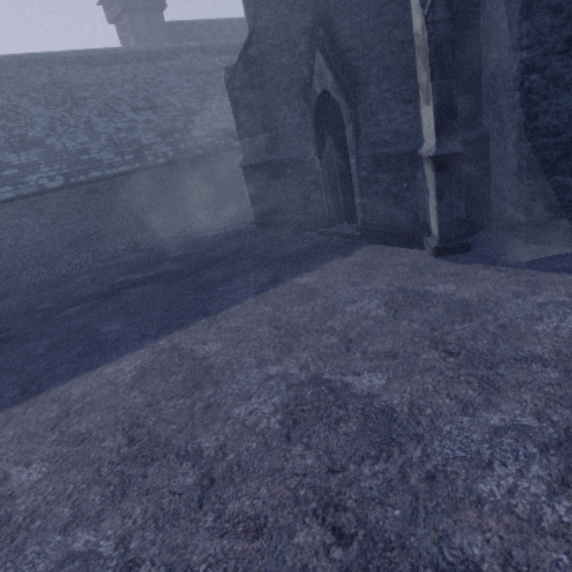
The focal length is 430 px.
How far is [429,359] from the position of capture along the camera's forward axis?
6.27 meters

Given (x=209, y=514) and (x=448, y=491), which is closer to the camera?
(x=448, y=491)

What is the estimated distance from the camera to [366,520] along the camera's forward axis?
403 centimetres

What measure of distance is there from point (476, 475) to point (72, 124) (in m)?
22.4

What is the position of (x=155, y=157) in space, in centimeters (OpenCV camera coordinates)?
(-614, -609, 2100)

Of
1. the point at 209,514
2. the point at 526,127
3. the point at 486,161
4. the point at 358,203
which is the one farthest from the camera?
the point at 358,203

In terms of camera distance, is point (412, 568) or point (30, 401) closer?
point (412, 568)

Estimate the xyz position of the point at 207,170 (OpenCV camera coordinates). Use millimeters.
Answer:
(-3984, -5856, 22426)

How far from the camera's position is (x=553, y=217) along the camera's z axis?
903 cm

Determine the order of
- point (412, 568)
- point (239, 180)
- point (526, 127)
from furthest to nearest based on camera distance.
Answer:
point (239, 180), point (526, 127), point (412, 568)

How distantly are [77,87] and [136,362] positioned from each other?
64.9 feet

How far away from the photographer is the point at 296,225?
49.9 ft

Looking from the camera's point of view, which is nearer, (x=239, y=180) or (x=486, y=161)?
(x=486, y=161)

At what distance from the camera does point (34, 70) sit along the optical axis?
2239 cm

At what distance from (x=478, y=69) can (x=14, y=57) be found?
22.5 metres

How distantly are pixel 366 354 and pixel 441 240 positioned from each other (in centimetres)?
436

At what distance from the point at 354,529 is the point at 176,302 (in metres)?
7.90

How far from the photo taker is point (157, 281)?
12995 mm

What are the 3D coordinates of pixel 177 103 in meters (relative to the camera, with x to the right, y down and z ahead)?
(-5.79, -9.80, 23.78)

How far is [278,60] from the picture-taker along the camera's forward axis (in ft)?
44.0

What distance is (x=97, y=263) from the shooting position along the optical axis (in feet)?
54.0

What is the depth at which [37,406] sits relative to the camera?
745 cm

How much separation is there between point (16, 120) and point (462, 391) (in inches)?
872
